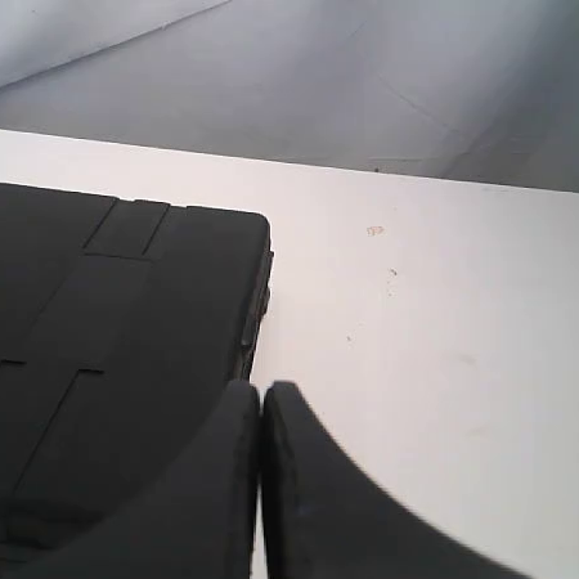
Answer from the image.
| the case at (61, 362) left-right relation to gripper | left |
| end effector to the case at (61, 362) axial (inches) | 7 |
